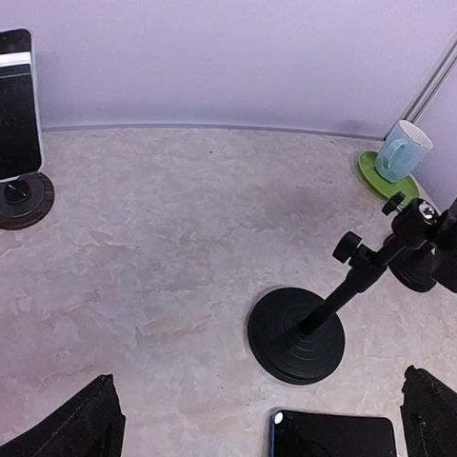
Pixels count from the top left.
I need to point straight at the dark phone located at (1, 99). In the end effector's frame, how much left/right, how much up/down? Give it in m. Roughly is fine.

Left: 0.24 metres, up: 0.09 metres.

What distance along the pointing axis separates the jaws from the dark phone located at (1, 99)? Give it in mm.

About 205 millimetres.

